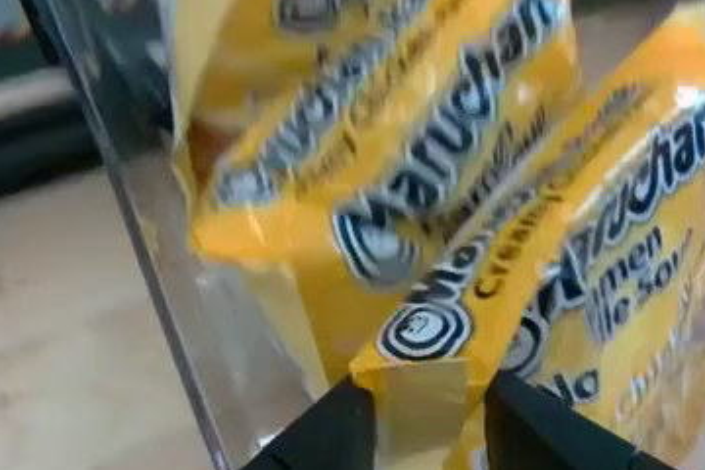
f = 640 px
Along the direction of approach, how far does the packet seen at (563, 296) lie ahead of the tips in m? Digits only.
0.013
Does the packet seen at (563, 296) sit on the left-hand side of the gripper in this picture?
No.
